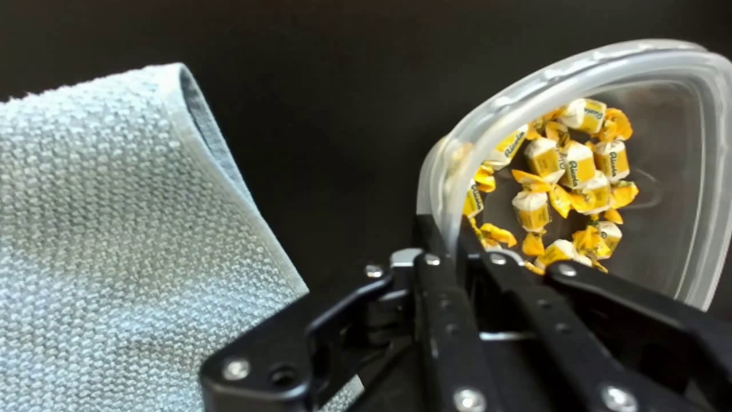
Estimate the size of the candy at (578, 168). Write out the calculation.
Actual size: about 2.0 cm
Endpoints: (577, 186), (581, 144)
Size in the image = sqrt((581 - 577)^2 + (186 - 144)^2) = 42 px
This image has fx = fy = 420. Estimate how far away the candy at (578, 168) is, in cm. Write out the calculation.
Depth = focal length * actual size / size in the image = 420 * 2.0 / 42 = 20.0 cm
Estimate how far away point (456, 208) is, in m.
0.16
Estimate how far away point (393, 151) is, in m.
0.20
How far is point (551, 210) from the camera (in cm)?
21.4
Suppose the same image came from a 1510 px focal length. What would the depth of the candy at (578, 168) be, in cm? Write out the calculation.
Depth = focal length * actual size / size in the image = 1510 * 2.0 / 42 = 71.9 cm
